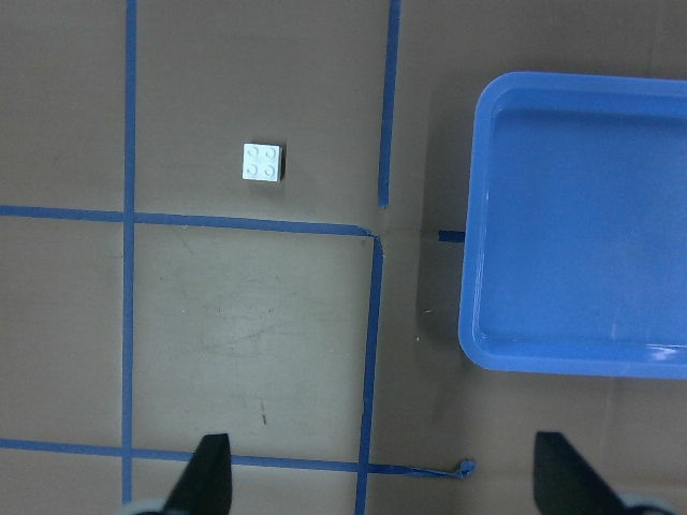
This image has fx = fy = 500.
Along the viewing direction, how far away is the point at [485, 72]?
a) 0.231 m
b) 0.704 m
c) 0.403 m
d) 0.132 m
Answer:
c)
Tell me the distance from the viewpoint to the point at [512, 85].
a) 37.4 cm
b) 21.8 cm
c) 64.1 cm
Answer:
a)
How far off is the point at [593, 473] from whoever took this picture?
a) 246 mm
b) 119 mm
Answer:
b)
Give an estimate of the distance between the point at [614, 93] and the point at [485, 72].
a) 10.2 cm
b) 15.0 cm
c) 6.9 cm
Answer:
a)
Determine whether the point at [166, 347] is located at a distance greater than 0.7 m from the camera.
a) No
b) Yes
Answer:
a)
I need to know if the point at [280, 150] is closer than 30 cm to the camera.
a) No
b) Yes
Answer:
a)
